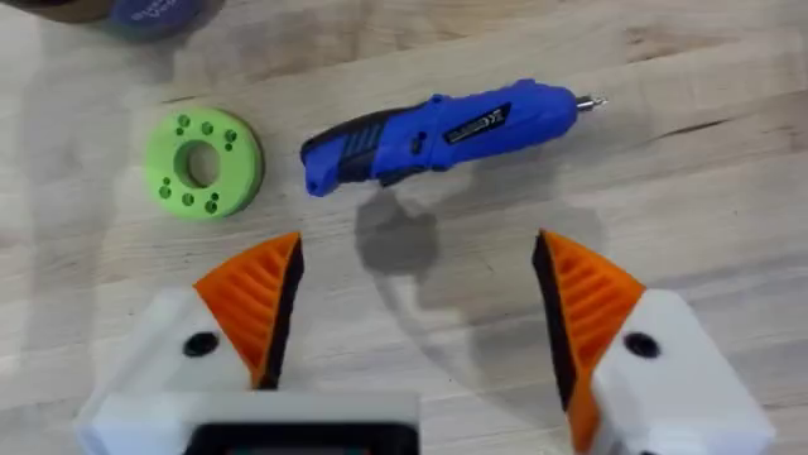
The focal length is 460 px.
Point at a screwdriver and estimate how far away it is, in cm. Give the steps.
Location: (441, 127)
Edge pixels: (304, 170), (574, 95)
Size in pixels = √((574 - 304)² + (170 - 95)²) = 280 px
Real size ≈ 19.7 cm
Depth = focal length · real size / size in pixels = 460 · 19.7 / 280 = 32.4 cm
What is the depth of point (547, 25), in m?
0.35
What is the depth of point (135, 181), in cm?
38.2
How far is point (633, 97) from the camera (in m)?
0.35
